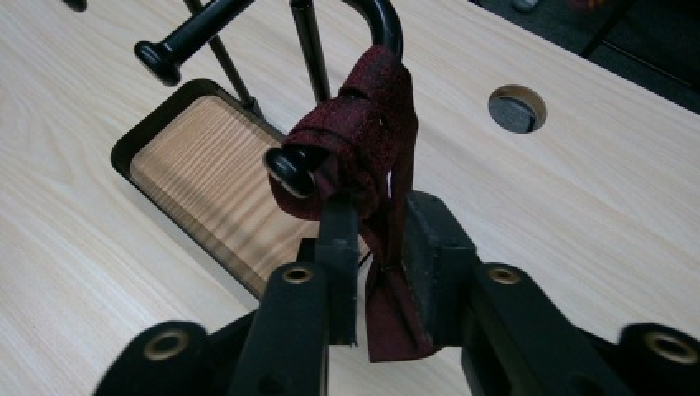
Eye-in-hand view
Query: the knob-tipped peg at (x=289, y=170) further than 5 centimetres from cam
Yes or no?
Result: Yes.
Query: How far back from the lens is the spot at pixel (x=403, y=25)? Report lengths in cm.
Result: 33.9 centimetres.
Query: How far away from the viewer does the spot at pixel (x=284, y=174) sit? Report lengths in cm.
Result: 7.6 centimetres.
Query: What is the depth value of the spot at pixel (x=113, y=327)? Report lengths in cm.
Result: 24.7 centimetres.
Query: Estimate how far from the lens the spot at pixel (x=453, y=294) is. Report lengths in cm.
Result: 7.8 centimetres.
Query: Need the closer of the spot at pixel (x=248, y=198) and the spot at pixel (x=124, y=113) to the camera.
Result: The spot at pixel (x=248, y=198).
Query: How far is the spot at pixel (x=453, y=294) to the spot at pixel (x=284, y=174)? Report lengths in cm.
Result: 4.5 centimetres.
